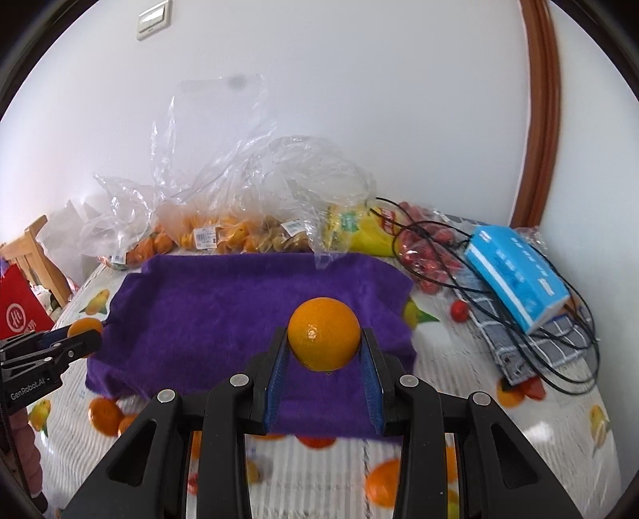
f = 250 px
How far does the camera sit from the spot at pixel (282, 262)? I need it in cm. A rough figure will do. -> 32
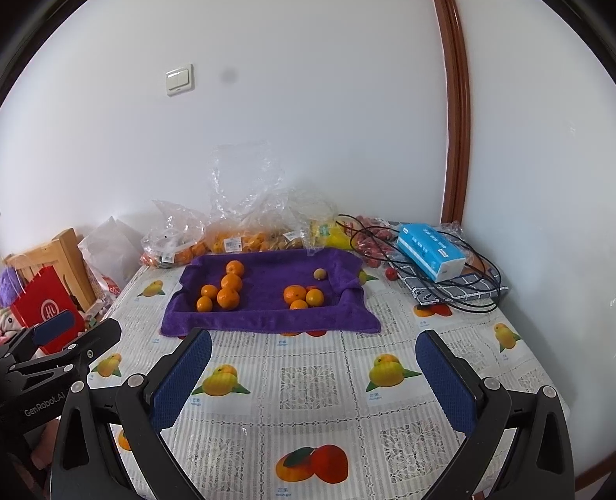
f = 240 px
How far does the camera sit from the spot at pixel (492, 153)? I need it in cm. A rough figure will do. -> 45
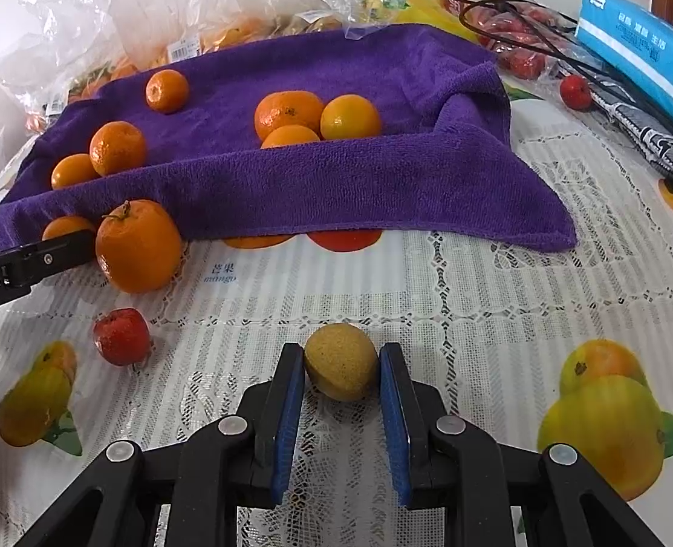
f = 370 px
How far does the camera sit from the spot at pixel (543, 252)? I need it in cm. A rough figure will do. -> 14
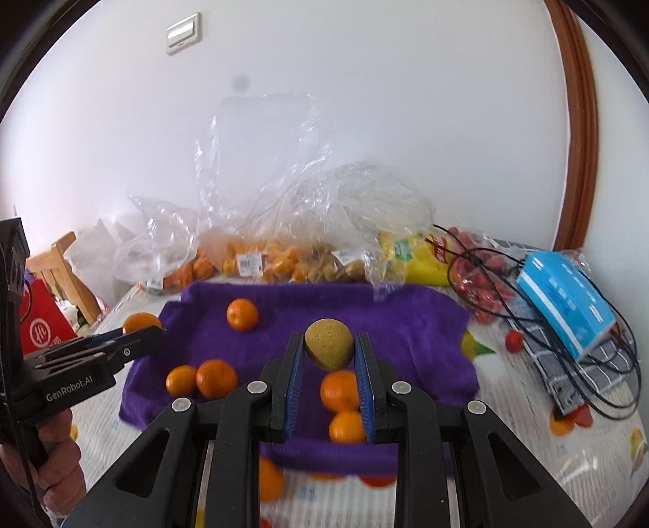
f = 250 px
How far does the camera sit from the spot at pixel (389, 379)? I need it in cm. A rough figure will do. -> 8
